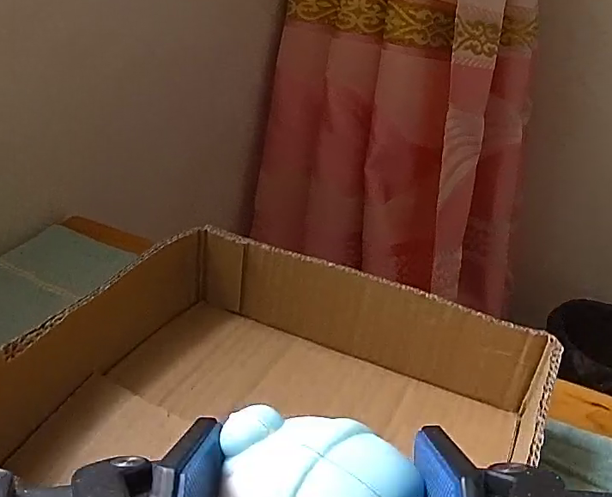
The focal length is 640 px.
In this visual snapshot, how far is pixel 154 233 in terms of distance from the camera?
740mm

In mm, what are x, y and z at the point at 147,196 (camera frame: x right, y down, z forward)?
(-179, -59, 705)

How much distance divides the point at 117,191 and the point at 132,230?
60mm

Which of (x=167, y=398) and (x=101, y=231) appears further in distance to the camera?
(x=101, y=231)

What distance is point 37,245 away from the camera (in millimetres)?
524

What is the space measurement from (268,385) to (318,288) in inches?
2.85

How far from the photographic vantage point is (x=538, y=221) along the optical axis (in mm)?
1167

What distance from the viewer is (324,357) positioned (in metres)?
0.420

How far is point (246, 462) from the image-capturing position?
117mm

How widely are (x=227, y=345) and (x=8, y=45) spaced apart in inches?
11.62

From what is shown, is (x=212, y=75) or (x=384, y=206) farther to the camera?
(x=384, y=206)

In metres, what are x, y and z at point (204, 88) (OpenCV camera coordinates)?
(-0.120, -0.190, 0.738)

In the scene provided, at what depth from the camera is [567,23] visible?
1.022 meters

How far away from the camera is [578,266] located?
3.821 feet

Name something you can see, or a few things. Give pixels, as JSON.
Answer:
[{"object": "black bin", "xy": [609, 361]}]

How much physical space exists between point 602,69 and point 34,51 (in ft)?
3.082

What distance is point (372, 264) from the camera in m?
0.884
